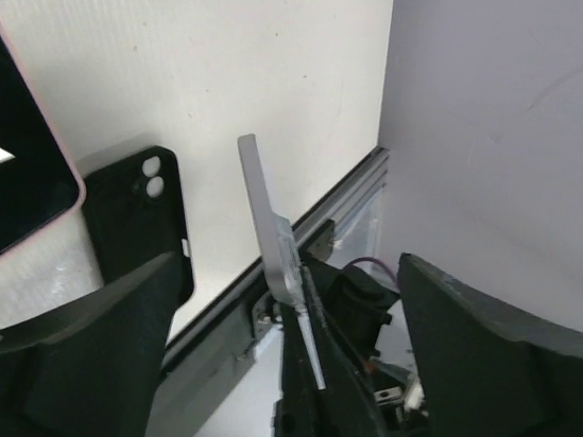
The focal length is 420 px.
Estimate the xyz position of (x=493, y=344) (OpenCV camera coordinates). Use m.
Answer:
(0.039, 0.024, 0.080)

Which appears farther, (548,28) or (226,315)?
(548,28)

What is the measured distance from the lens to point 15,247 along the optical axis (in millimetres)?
227

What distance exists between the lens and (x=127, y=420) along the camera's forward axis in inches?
4.11

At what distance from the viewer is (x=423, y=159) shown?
2.357ft

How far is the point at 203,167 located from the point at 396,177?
498 millimetres

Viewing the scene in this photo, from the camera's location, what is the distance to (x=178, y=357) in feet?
1.379

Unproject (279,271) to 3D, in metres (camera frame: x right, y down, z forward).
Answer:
(-0.004, 0.020, 0.157)

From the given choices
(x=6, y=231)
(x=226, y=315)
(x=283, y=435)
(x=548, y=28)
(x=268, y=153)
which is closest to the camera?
(x=283, y=435)

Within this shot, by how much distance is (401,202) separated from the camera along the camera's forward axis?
2.594 feet

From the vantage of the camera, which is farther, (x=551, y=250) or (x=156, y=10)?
(x=551, y=250)

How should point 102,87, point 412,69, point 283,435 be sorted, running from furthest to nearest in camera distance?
point 412,69 > point 102,87 > point 283,435

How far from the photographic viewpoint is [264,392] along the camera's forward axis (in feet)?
2.077

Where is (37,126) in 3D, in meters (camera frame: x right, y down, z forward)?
(-0.132, -0.048, 0.214)

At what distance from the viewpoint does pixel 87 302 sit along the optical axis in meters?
0.098

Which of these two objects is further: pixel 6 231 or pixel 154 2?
pixel 154 2

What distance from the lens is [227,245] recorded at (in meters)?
0.421

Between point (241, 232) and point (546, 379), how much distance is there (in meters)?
0.383

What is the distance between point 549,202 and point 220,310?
1.717 ft

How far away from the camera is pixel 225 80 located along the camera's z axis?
33.7 centimetres

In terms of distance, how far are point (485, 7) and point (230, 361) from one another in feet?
1.841

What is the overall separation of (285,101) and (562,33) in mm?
377

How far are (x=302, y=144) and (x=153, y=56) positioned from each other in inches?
9.07
